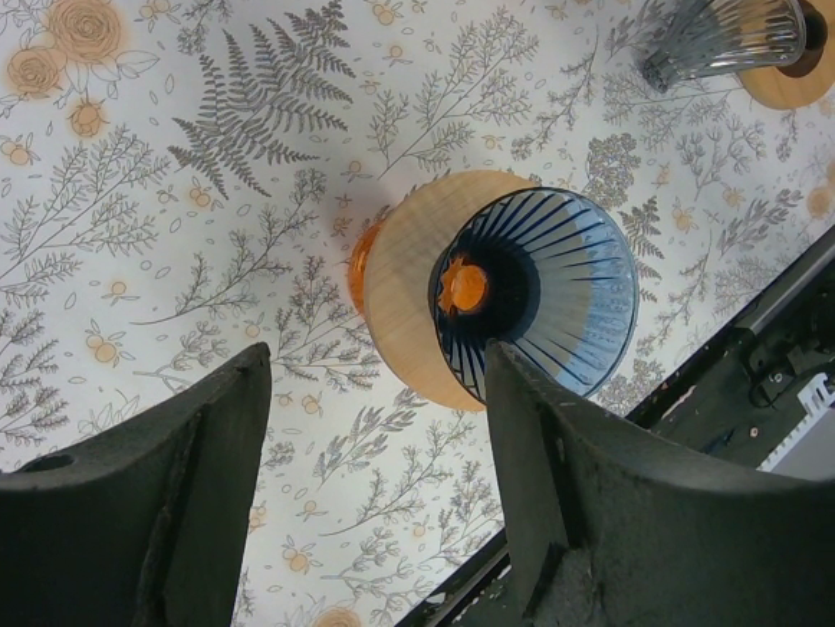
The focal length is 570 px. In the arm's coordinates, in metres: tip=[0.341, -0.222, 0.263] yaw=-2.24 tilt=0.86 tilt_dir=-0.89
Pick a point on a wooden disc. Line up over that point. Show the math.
Wooden disc: at (414, 235)
Going straight down, the gripper lands at: (286, 301)
Error right in the image ≈ 0.047 m
Error up in the image ≈ 0.039 m
Image right, in the arm's axes = (cos(yaw), sin(yaw)) = (cos(-2.24), sin(-2.24)) = (-0.620, -0.784)
Image up, in the arm's axes = (-sin(yaw), cos(yaw)) = (0.784, -0.620)
Move = error right × image right + error up × image up = 0.047 × (-0.620, -0.784) + 0.039 × (0.784, -0.620) = (0.001, -0.061) m
Target = tip + move = (0.341, -0.222) + (0.001, -0.061) = (0.342, -0.283) m
Length of the move = √(0.001² + (-0.061)²) = 0.061 m
Lined up before moving (within 0.02 m)? 0.061 ≥ 0.02, so no
